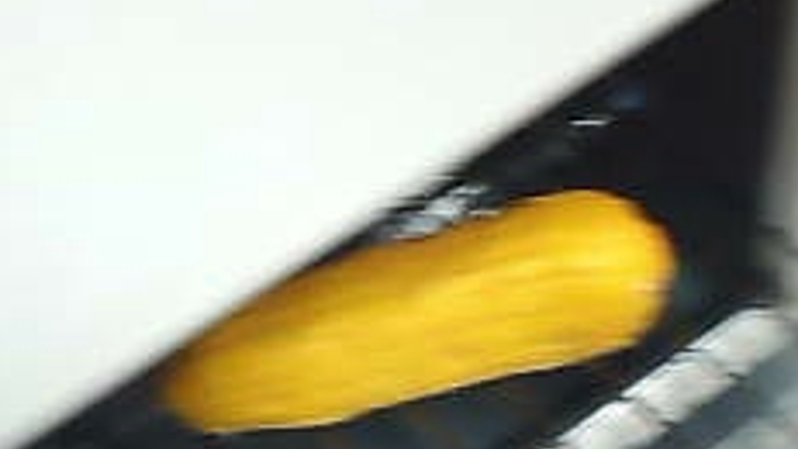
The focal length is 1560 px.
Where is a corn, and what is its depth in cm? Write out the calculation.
Position in the image: (423, 305)
Edge pixels: (165, 375), (672, 252)
Span in pixels = √((672 − 165)² + (375 − 252)²) = 522 px
Real span ≈ 13.2 cm
Distance = focal length × real span ÷ span in pixels = 1560 × 13.2 ÷ 522 = 39.4 cm
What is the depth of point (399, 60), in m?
0.32
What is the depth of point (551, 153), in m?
0.43
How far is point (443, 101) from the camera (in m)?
0.31
